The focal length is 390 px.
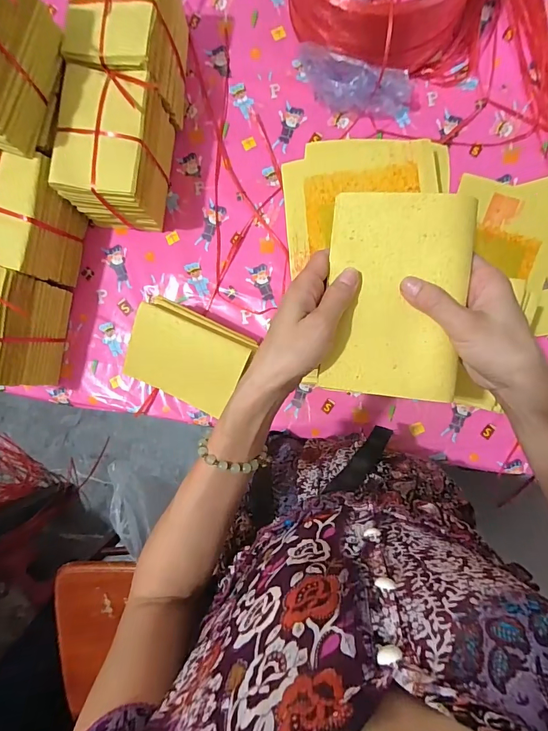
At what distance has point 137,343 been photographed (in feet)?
1.73

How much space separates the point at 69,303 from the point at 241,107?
1.405 ft

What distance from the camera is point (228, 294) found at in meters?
0.64

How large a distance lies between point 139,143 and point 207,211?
14.9 cm

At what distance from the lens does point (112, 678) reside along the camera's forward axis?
255mm

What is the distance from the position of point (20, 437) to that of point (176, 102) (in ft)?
4.41

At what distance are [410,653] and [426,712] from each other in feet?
0.10

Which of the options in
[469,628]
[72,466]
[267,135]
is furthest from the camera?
[72,466]

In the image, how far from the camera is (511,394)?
0.30 meters

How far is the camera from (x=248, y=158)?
0.64m

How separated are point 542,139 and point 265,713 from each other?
2.572ft

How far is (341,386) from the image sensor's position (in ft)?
1.03

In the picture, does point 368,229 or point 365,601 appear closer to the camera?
point 365,601

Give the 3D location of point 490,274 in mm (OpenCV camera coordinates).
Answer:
(168, -70, 305)

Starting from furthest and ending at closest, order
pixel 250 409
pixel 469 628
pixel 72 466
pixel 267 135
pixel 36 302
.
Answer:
pixel 72 466 → pixel 267 135 → pixel 36 302 → pixel 250 409 → pixel 469 628

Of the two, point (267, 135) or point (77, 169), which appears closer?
point (77, 169)

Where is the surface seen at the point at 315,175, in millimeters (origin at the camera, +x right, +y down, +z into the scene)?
(45, -205, 426)

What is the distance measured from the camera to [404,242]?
12.27 inches

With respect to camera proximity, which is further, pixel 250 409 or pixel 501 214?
pixel 501 214

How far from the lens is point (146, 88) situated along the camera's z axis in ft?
1.67

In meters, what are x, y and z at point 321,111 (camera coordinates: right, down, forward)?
(0.077, -0.410, 0.636)

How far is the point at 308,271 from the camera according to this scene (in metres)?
0.31

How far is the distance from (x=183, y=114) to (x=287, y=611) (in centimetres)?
71.7
